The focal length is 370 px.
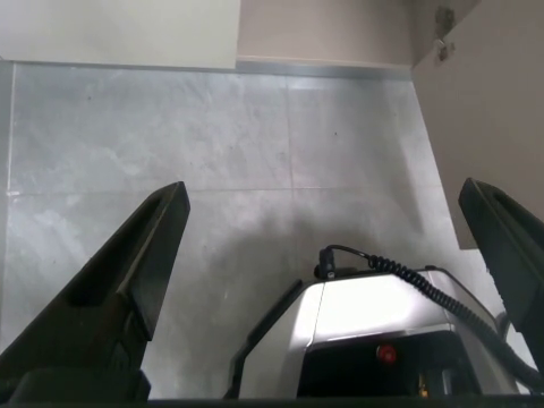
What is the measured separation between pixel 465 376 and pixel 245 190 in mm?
512

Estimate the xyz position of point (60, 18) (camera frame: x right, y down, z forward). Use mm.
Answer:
(-256, -226, 467)

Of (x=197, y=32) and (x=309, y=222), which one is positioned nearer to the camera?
(x=197, y=32)

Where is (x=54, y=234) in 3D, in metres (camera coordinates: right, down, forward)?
(-0.395, 0.055, 0.700)

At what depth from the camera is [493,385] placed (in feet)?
1.906

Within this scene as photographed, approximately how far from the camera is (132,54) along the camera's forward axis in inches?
21.47

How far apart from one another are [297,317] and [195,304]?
0.277 metres

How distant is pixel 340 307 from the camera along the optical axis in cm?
54.3

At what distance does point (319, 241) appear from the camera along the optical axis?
2.550 feet

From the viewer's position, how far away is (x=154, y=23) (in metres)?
0.481

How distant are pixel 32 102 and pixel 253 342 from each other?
580 millimetres

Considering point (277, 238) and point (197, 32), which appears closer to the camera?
point (197, 32)

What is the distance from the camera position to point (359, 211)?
0.791 meters

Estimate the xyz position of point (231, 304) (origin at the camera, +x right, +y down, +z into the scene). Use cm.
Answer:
(-7.8, 20.1, 74.3)

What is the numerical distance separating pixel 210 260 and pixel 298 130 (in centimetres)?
31.5

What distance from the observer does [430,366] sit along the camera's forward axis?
0.567 m

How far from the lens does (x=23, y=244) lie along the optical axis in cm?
69.3

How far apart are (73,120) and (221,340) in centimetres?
49.7

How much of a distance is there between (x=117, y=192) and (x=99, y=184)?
0.034m

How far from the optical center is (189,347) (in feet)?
2.377

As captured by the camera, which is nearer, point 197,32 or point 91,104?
point 197,32
